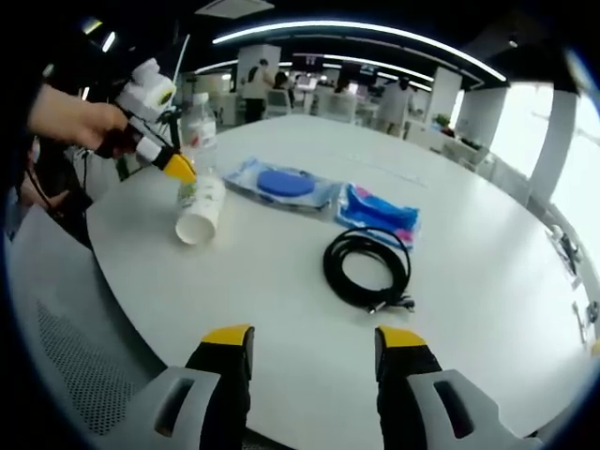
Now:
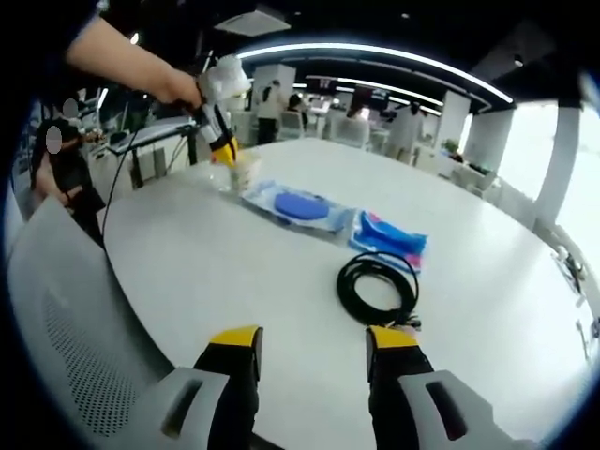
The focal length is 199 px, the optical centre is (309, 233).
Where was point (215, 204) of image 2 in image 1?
hidden
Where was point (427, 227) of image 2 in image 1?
[419, 200]
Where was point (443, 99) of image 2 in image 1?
[434, 75]
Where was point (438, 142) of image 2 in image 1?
[428, 117]
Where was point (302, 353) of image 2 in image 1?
[289, 339]
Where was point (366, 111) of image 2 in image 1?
[354, 86]
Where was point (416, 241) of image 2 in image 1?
[407, 215]
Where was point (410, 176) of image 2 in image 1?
[400, 150]
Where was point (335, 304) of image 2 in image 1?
[322, 284]
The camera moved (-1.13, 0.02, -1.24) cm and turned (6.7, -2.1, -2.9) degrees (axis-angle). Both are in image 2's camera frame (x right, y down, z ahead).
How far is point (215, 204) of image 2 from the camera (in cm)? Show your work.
Same point in image 1: hidden, so can't triangulate
Estimated depth ≈ 36.4 cm
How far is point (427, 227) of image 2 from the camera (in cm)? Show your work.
Same point in image 1: (419, 200)
Lens distortion: too large to triangulate
Estimated depth ≈ 40.1 cm
